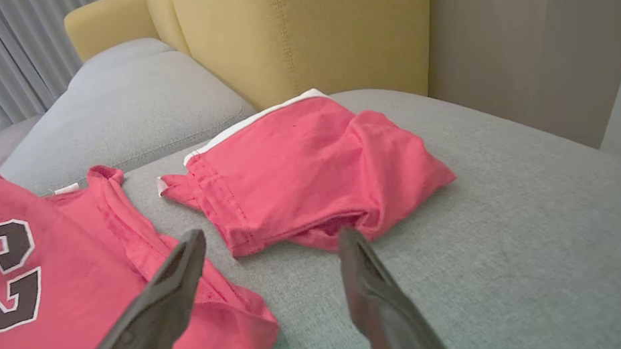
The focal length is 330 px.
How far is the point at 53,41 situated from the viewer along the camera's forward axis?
9.135 feet

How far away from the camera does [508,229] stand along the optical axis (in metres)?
0.206

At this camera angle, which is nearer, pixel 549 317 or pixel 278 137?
pixel 549 317

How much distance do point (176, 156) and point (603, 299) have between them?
15.68 inches

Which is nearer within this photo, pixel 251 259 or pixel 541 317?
pixel 541 317

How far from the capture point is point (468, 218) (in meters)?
0.218

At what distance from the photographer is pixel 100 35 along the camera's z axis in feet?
7.514

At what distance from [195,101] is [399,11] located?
15.53 inches

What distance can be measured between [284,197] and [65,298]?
0.151m

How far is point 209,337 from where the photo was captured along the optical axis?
0.154m

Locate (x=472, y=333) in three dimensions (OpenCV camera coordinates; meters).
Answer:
(0.075, 0.074, 0.155)

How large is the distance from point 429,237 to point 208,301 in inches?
5.34

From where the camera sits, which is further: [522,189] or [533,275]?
[522,189]

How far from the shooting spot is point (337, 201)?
215mm

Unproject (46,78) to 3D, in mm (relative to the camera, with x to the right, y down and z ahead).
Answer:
(-2430, -906, 2838)

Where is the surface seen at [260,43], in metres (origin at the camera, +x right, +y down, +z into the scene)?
(-0.089, -0.228, 0.601)

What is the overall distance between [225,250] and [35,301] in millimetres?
125

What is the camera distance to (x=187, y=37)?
54.12 inches

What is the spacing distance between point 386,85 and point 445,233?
1.612ft

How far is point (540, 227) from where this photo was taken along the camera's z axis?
8.08 inches

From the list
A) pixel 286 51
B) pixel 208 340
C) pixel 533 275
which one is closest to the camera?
pixel 208 340

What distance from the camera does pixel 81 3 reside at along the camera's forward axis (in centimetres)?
280.9

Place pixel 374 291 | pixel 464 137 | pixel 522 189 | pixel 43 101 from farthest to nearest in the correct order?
pixel 43 101 → pixel 464 137 → pixel 522 189 → pixel 374 291
